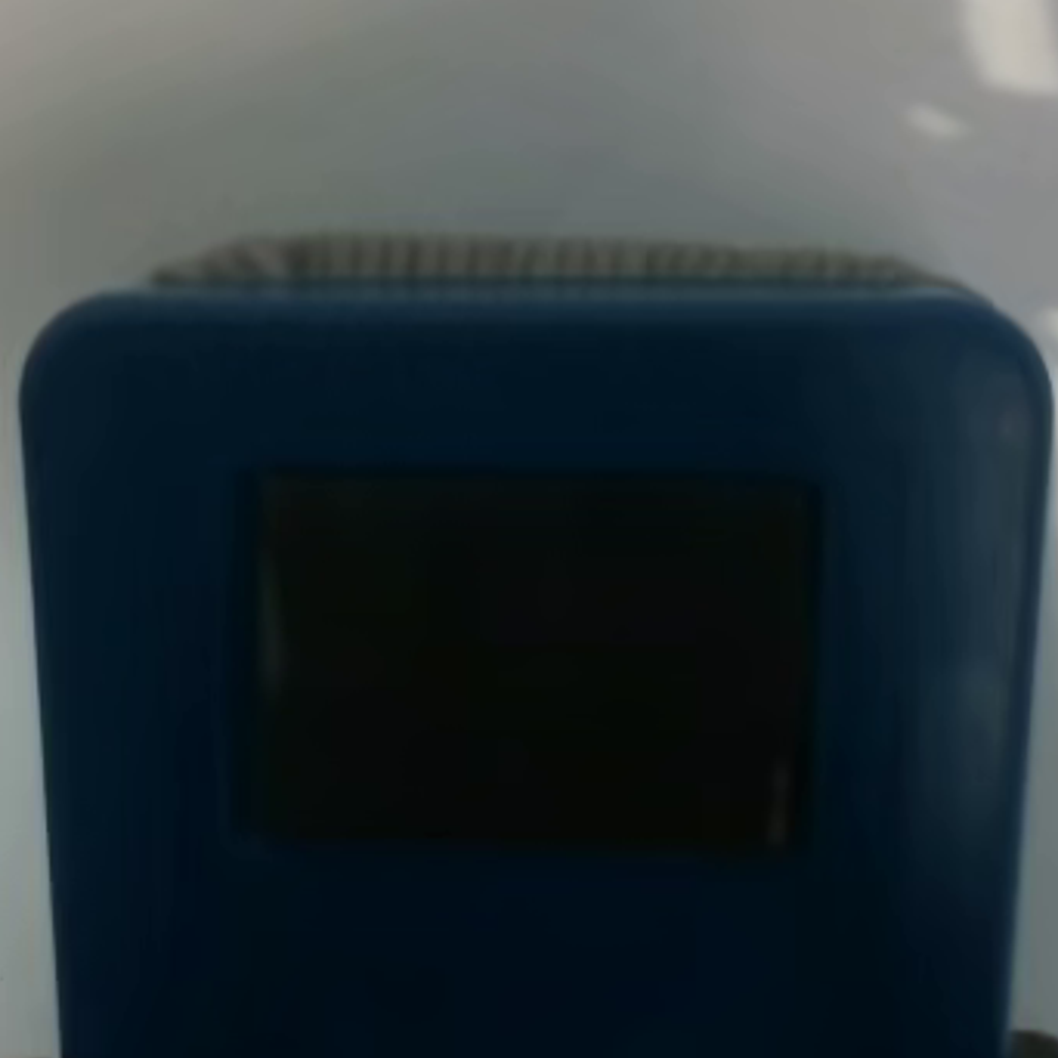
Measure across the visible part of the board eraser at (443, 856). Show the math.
Actual size ≈ 5.0 cm
Endpoints: (54, 856), (1016, 856)
Size in pixels = 1016 - 54 = 962 px
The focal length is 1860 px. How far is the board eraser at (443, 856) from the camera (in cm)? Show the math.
Depth = focal length × actual size / size in pixels = 1860 × 5.0 / 962 = 9.7 cm
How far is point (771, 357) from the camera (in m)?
0.092
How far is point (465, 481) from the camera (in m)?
0.094
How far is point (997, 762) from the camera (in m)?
0.096
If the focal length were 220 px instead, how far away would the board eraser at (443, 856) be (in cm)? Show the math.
Depth = focal length × actual size / size in pixels = 220 × 5.0 / 962 = 1.1 cm
